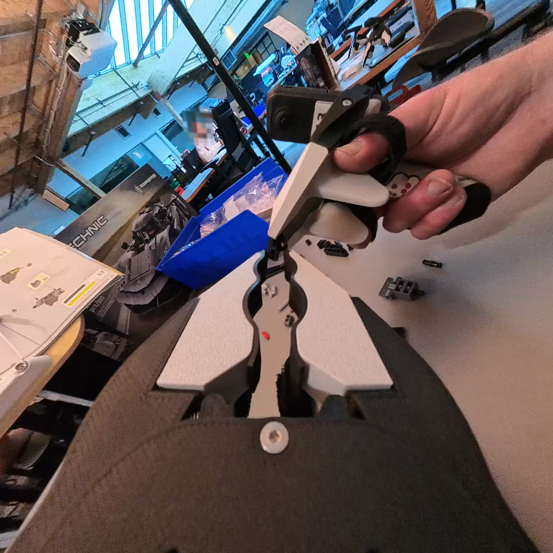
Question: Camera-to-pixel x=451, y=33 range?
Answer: I'd say 0.318 m.

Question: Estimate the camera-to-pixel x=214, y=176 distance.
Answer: That's 2.431 m.

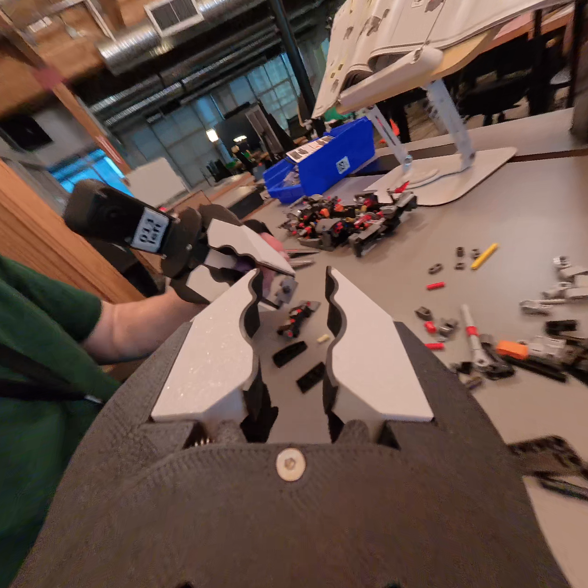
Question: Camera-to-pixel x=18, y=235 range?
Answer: I'd say 0.574 m.

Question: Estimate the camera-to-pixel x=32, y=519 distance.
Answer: That's 0.189 m.

